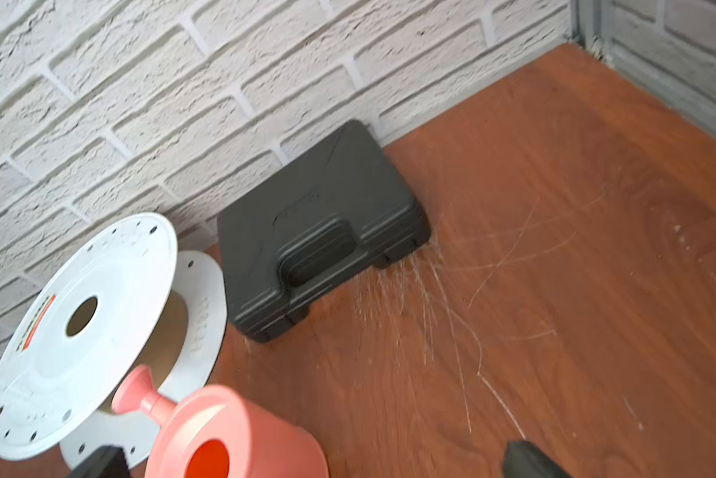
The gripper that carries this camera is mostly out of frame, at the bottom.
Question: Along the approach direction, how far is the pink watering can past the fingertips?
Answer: 10.8 centimeters

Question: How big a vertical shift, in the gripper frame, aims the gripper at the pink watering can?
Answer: Down: 15.9 centimeters

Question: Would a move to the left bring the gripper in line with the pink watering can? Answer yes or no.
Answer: Yes

